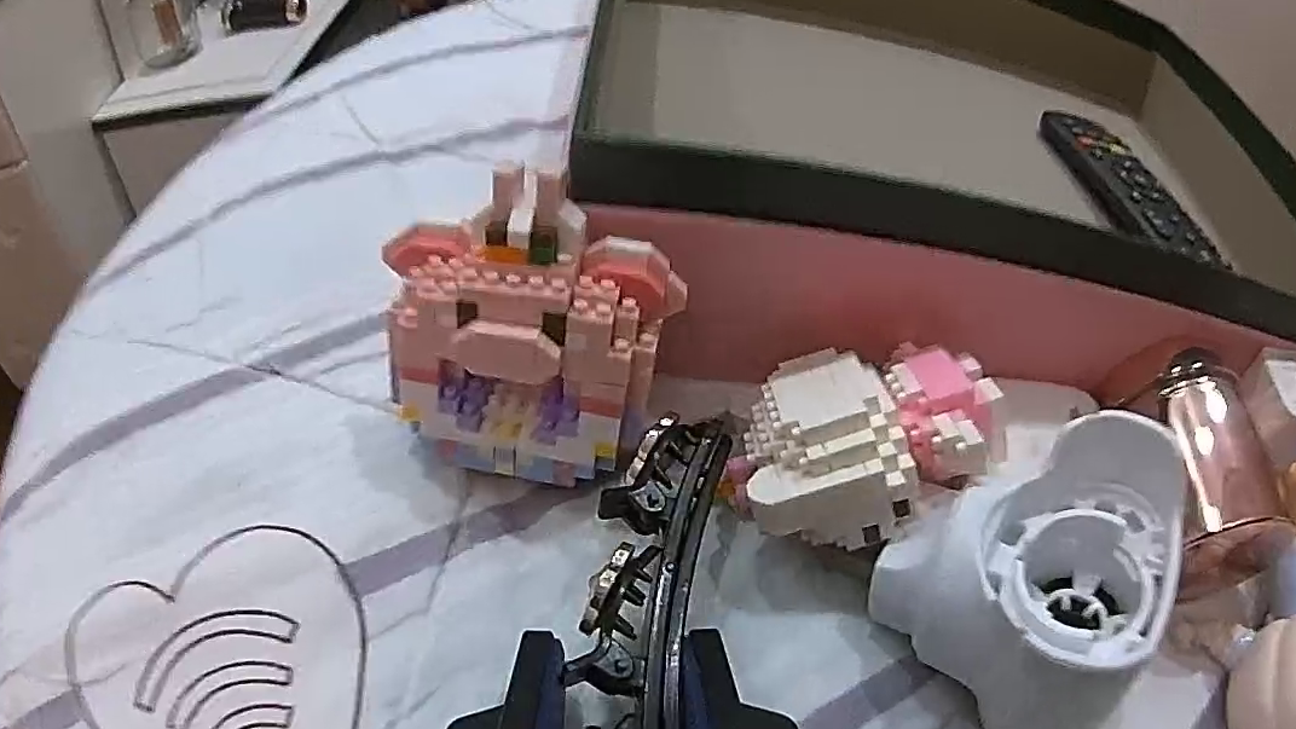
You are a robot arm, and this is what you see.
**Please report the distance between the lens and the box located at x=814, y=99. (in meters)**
About 0.245 meters from the camera.

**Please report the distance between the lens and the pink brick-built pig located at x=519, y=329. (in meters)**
About 0.127 meters from the camera.

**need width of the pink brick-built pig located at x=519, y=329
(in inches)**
It measures about 1.9 inches.

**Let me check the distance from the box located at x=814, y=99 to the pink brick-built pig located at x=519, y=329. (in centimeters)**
It's about 18.6 centimeters.

